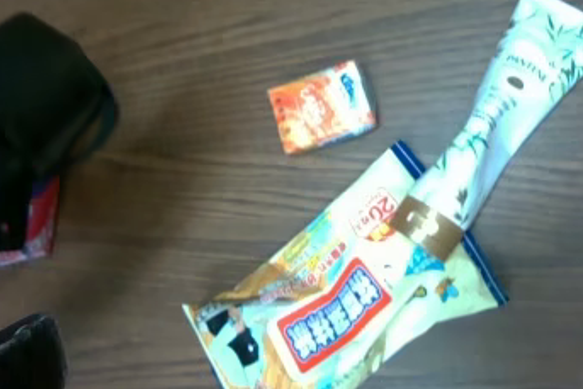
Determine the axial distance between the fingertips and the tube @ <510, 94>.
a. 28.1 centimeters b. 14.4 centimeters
a
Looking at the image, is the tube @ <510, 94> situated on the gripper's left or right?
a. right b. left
a
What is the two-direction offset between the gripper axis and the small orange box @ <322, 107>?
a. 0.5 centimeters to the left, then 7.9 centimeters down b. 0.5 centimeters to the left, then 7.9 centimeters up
a
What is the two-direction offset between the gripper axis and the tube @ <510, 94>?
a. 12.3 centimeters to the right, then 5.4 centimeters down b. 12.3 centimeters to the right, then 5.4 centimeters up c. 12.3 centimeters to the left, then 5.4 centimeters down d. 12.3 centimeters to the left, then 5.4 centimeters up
a
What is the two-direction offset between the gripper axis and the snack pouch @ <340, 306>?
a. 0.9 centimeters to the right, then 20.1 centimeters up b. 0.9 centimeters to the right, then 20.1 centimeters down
b
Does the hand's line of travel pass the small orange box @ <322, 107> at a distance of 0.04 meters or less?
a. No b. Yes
a
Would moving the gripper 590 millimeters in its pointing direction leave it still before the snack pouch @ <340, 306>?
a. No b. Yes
a
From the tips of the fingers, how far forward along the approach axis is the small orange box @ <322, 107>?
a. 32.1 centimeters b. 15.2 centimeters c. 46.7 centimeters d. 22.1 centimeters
a
